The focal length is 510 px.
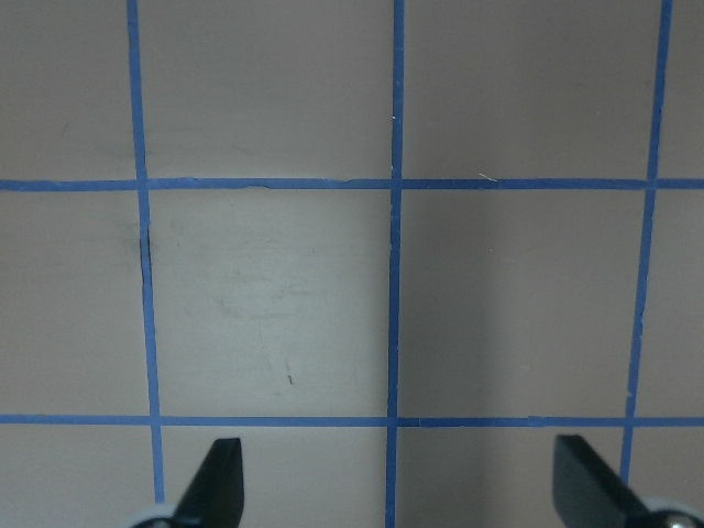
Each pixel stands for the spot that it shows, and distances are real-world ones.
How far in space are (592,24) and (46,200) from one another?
0.53m

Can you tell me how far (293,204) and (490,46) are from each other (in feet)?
0.76

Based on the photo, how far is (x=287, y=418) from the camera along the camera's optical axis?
1.691 feet

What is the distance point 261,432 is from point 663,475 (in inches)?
16.43

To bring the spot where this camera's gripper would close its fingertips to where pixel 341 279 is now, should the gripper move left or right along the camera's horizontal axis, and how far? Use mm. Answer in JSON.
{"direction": "left", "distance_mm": 27}

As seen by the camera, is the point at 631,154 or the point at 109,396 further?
the point at 109,396

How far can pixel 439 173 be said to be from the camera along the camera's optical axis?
1.572ft

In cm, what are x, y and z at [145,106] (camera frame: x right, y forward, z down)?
(-19.6, 47.1, -14.6)

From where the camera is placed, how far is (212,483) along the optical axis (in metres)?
0.12

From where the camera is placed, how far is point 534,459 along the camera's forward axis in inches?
20.50

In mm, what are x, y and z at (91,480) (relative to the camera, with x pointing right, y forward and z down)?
(-275, 526, 225)

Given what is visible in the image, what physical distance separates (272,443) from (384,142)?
321 mm

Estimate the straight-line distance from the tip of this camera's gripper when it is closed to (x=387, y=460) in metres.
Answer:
0.39

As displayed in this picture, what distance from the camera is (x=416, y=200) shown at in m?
0.48

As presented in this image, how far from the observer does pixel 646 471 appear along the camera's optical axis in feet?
1.71

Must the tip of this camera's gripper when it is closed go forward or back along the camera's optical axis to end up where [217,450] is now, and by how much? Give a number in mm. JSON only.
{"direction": "back", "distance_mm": 23}

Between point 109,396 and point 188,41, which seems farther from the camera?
point 109,396

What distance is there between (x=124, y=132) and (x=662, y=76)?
1.642 ft

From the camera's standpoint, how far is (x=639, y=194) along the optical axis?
48.1cm

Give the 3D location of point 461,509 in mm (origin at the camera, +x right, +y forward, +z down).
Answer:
(109, 529, 257)

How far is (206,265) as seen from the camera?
493 millimetres

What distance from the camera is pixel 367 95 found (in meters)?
0.47

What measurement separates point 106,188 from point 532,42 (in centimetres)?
41.9

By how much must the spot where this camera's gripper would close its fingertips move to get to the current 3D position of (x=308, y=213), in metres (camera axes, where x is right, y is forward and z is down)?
(-0.058, 0.325, -0.105)
